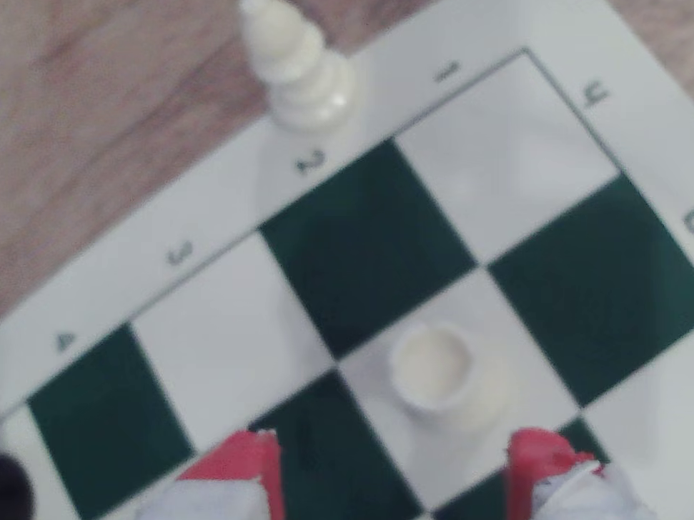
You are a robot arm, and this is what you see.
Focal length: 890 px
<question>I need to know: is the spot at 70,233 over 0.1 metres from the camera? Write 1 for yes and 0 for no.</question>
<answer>1</answer>
